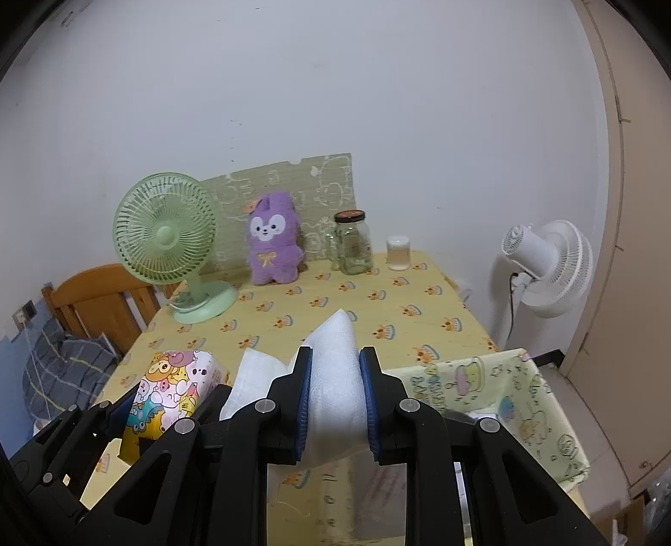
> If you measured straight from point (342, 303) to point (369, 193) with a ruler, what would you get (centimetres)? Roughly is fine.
31
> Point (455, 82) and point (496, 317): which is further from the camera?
point (496, 317)
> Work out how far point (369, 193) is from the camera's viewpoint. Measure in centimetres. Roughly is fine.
66
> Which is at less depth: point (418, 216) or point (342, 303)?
point (342, 303)
